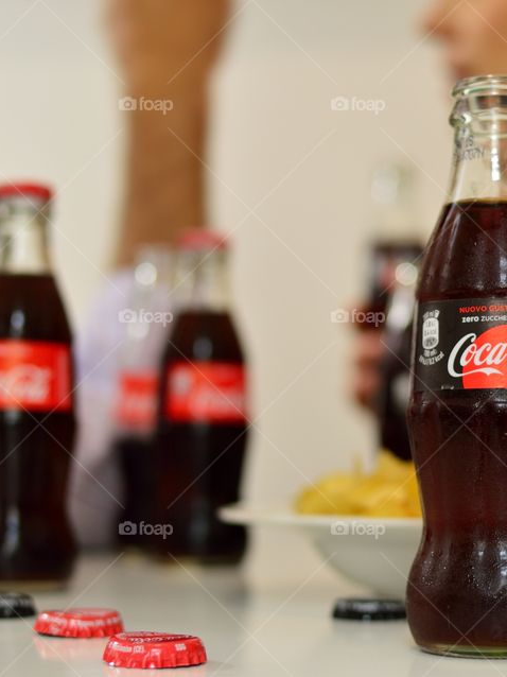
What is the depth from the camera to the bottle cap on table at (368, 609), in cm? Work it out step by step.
Edges: (331, 609), (405, 609)
True span across the view ≈ 2.6 cm
Span in pixels = 405 - 331 = 74 px
Focal length ≈ 2490 px
Distance from the camera = focal length × true span / span in pixels = 2490 × 2.6 / 74 = 87.5 cm
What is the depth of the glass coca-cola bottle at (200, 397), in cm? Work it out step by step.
Edges: (204, 229), (198, 560)
True span across the view ≈ 15.4 cm
Span in pixels = √((204 - 198)² + (560 - 229)²) = 331 px
Distance from the camera = focal length × true span / span in pixels = 2490 × 15.4 / 331 = 115.8 cm
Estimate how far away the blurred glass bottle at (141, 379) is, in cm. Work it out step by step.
Edges: (152, 246), (122, 547)
True span across the view ≈ 15.5 cm
Span in pixels = √((152 - 122)² + (547 - 246)²) = 302 px
Distance from the camera = focal length × true span / span in pixels = 2490 × 15.5 / 302 = 127.8 cm
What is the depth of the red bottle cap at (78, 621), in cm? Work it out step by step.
Edges: (33, 624), (123, 624)
True span across the view ≈ 3.0 cm
Span in pixels = 123 - 33 = 90 px
Distance from the camera = focal length × true span / span in pixels = 2490 × 3.0 / 90 = 83.0 cm
